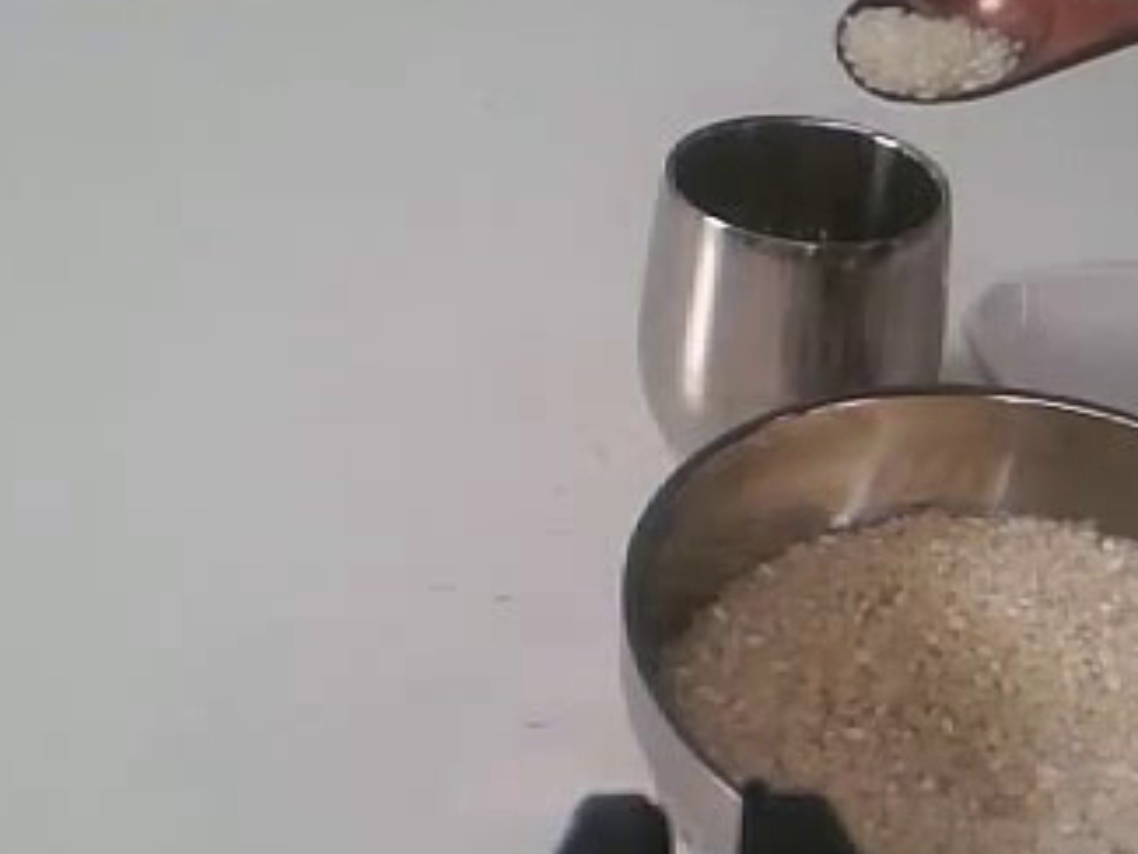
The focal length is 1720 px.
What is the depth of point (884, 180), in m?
0.483
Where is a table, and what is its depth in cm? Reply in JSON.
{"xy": [89, 397], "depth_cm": 51.3}
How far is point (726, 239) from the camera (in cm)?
43.5
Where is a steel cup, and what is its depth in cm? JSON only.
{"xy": [803, 292], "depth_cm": 43.4}
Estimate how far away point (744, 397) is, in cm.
45.4
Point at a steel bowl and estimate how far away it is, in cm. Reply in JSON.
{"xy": [1034, 446], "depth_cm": 41.9}
